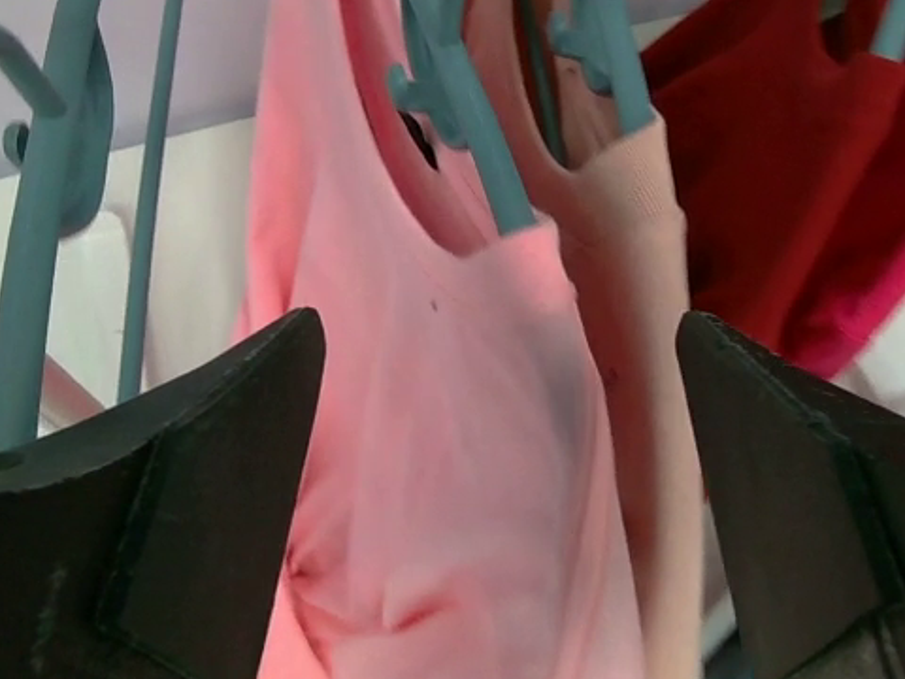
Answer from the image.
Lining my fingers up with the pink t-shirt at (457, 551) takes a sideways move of 0.015m left.
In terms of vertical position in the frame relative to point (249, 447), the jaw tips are further up.
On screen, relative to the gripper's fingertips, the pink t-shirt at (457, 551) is lower.
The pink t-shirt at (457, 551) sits 0.216m from the camera.
